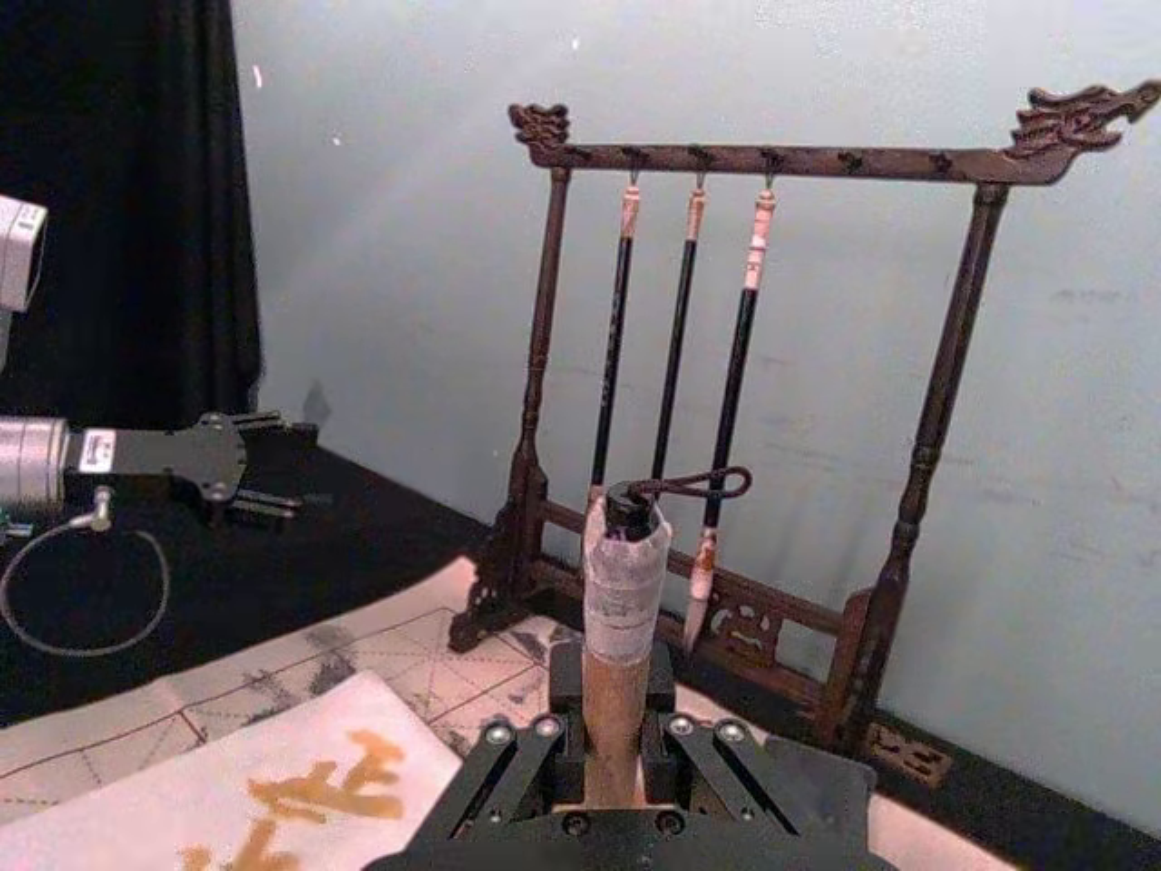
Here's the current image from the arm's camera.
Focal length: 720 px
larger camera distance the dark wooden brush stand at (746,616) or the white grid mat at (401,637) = the white grid mat
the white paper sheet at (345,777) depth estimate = 37.6 cm
